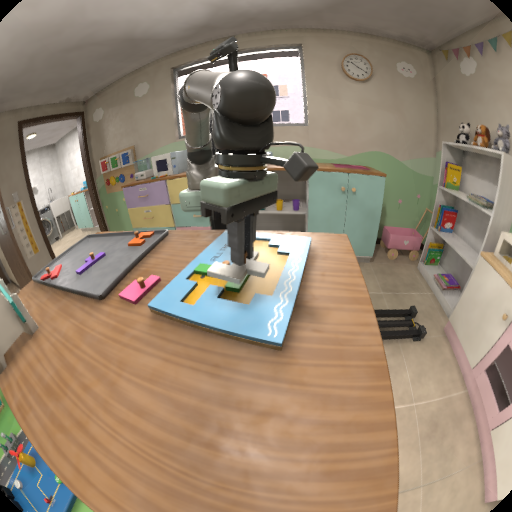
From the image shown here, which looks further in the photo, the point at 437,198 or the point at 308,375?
the point at 437,198

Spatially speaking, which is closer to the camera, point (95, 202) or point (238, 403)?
point (238, 403)

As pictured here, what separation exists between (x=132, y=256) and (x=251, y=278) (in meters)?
0.36

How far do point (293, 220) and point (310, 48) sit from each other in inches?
71.70

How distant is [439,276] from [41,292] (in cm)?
233.7

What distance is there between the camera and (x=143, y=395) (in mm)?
193

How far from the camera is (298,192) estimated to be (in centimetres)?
198.3

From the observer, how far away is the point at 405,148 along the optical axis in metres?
1.50

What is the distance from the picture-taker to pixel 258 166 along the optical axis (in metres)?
0.23

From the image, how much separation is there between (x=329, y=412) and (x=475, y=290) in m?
1.28

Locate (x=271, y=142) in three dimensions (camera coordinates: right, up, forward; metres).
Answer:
(0.019, 0.139, 0.230)

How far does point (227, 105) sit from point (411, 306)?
5.135ft

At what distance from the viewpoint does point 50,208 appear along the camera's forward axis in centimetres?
289.8

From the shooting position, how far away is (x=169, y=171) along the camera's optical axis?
1769 mm

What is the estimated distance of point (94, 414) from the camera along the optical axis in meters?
0.15

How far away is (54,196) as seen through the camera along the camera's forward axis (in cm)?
326.9

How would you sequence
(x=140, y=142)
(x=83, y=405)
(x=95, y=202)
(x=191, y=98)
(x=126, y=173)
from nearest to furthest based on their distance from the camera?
1. (x=83, y=405)
2. (x=191, y=98)
3. (x=140, y=142)
4. (x=126, y=173)
5. (x=95, y=202)

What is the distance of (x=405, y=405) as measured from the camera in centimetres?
65.6

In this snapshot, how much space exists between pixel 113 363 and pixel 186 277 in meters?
0.21

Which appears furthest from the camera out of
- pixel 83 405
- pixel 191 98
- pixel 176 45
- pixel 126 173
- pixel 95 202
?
pixel 95 202

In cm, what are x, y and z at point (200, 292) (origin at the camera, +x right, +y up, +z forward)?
(-9.7, -6.4, 35.2)

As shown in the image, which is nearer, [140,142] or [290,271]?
[290,271]

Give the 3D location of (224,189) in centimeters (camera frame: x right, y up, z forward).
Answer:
(-3.4, 7.1, 21.4)
